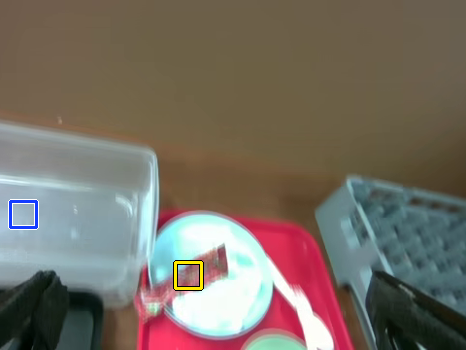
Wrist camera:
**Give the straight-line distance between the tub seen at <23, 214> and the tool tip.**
0.437 m.

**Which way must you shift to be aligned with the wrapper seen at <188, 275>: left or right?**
Left.

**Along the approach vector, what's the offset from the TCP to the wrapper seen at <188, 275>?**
0.235 m.

